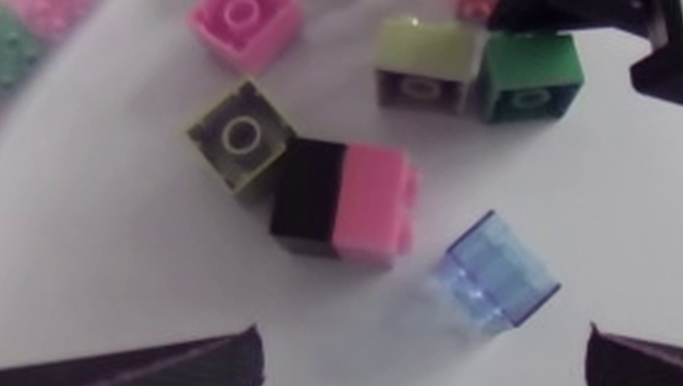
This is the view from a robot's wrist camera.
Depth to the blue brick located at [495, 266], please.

161 mm

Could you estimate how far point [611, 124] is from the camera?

200 mm

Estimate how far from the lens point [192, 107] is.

220 mm

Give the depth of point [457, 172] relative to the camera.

201 mm

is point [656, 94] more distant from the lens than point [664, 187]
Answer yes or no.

no

